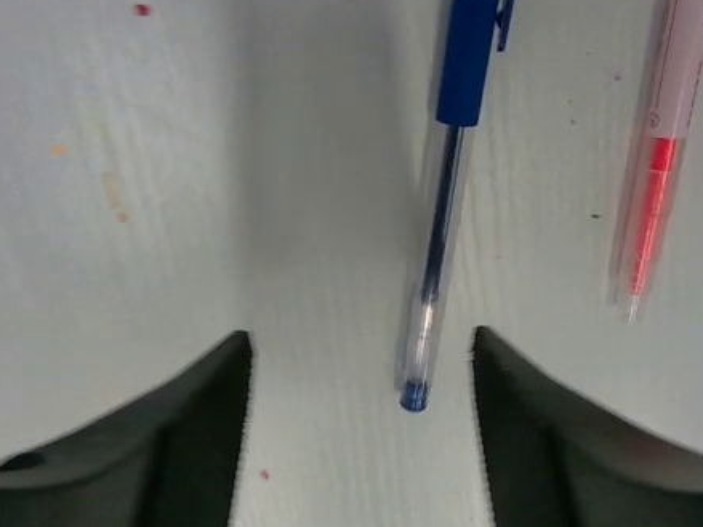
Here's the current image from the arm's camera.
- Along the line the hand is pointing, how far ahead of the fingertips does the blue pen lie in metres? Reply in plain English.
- 0.051 meters forward.
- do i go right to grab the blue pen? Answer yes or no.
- Yes.
